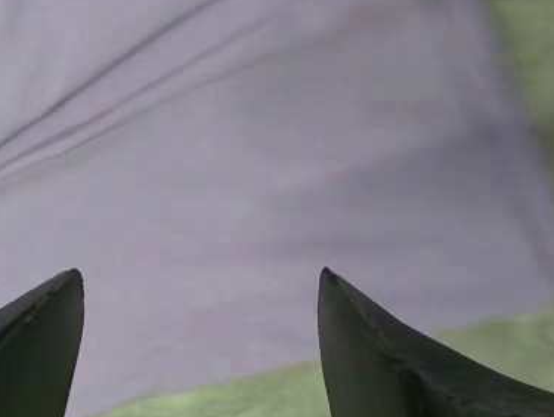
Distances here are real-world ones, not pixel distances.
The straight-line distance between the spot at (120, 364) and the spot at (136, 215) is 7.2 centimeters.
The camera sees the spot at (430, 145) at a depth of 20.4 centimeters.
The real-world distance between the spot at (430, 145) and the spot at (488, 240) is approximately 3.9 centimeters.
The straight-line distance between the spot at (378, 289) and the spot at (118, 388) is 12.7 centimeters.
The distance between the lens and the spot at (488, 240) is 20.8 centimeters.
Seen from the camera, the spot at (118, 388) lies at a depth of 25.9 centimeters.
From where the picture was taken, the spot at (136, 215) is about 23.4 centimeters away.
